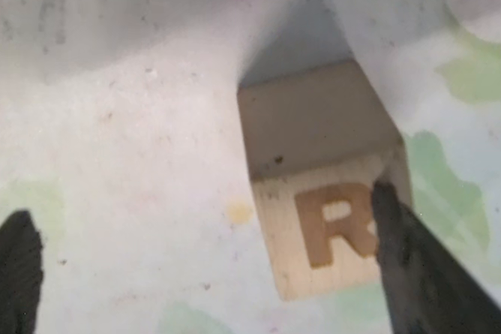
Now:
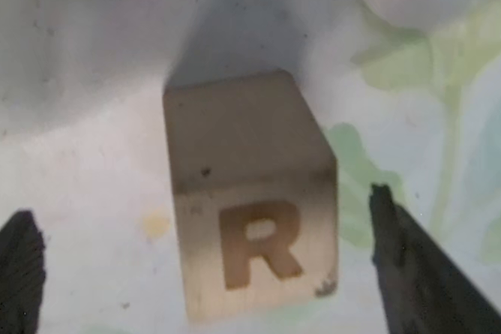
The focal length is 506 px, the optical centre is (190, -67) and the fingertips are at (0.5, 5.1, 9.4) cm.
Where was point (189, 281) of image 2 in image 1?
[274, 261]
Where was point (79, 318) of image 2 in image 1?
[164, 293]
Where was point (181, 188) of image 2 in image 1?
[257, 176]
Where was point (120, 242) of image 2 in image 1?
[205, 225]
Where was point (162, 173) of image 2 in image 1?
[243, 163]
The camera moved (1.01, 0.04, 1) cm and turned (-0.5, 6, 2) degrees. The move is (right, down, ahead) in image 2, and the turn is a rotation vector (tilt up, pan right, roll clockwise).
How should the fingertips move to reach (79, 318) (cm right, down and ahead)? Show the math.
Match in image 1: (164, 293)
Lens distortion: small
Corrected for the turn = (164, 293) rotated by (0.5, -6, -2) degrees = (123, 291)
Disparity in x = 123 - 79 = 44 px
Pixels from centre = 123 - 190 = -67 px
Depth = (focal length · move right - pixels from centre · move ahead) / disparity = (506 · 1.01 - (-67) · 1) / 44 = (511.06 - (-67)) / 44 = 578.06 / 44 = 13.1 cm
Right of the camera ≈ -2.9 cm
Down from the camera ≈ 9.3 cm
Offset = (right, down, depth) - fingertips = (-2.9, 9.3, 13.1) - (0.5, 5.1, 9.4) = (-3.4, 4.2, 3.7) cm
Between the fingers? no
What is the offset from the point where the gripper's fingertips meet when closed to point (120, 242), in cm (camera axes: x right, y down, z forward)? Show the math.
Match in image 1: (205, 225)
Lens distortion: small
Corrected for the turn = (205, 225) rotated by (0.5, -6, -2) degrees = (162, 220)
Disparity in x = 162 - 120 = 42 px
Pixels from centre = 162 - 190 = -28 px
Depth = (focal length · move right - pixels from centre · move ahead) / disparity = (506 · 1.01 - (-28) · 1) / 42 = (511.06 - (-28)) / 42 = 539.06 / 42 = 12.8 cm
Right of the camera ≈ -1.8 cm
Down from the camera ≈ 7.3 cm
Offset = (right, down, depth) - fingertips = (-1.8, 7.3, 12.8) - (0.5, 5.1, 9.4) = (-2.3, 2.2, 3.4) cm
Between the fingers? no
